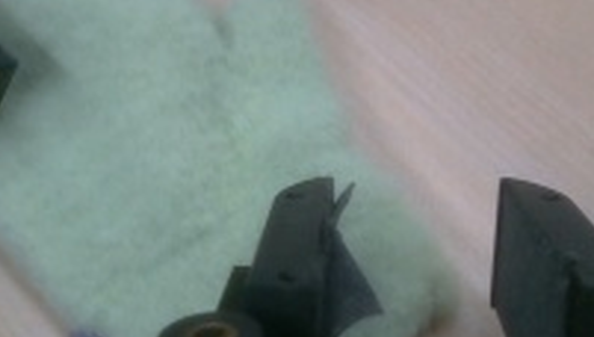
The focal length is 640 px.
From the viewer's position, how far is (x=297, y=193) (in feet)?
0.30

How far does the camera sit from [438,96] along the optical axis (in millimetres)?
146

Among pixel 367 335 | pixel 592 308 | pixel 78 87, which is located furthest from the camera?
pixel 78 87

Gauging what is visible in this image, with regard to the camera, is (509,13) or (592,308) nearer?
(592,308)

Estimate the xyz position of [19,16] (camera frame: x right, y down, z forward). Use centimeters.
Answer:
(-5.6, -3.1, 13.7)

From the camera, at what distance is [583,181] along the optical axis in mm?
129

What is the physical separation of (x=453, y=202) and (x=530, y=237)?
50 mm

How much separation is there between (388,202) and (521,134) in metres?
0.05

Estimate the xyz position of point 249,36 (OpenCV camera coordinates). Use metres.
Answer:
(-0.010, -0.028, 0.140)

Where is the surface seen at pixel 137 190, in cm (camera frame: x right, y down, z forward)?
(-3.0, 0.4, 12.8)

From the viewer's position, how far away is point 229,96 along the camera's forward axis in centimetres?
13.5

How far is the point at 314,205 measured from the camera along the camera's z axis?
89 mm

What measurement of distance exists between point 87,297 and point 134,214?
0.058 ft

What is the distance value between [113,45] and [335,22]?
56 mm

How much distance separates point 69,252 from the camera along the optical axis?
0.13 m

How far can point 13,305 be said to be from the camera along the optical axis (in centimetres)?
14.4

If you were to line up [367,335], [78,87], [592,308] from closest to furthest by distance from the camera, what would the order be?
[592,308] < [367,335] < [78,87]

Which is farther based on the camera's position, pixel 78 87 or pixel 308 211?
pixel 78 87

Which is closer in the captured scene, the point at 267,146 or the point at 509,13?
the point at 267,146

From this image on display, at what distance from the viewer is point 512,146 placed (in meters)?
0.14

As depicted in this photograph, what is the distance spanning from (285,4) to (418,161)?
0.04 metres

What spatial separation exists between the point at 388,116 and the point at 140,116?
54 mm

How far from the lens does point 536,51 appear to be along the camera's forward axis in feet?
0.48
